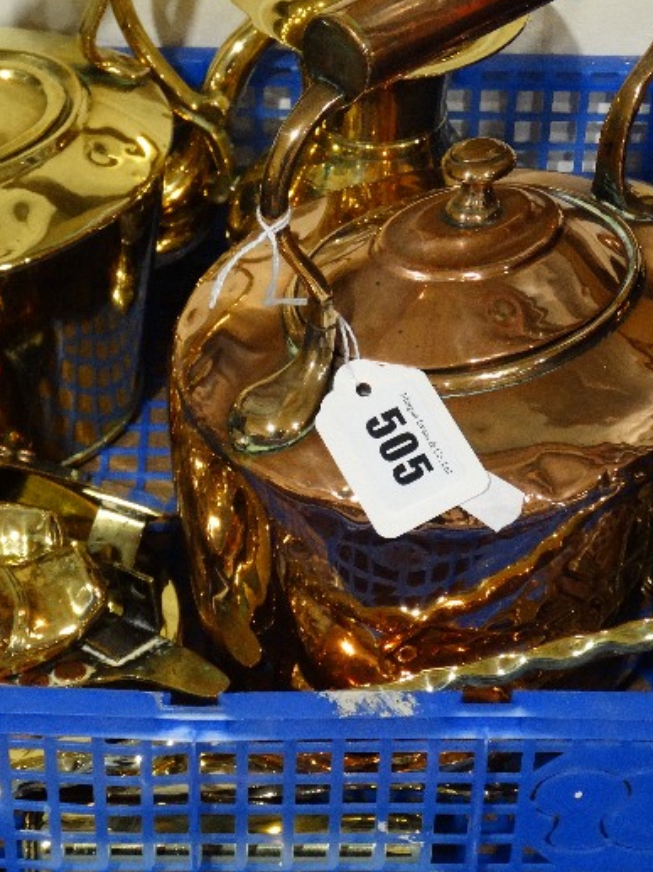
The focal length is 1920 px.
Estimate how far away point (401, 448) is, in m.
0.745
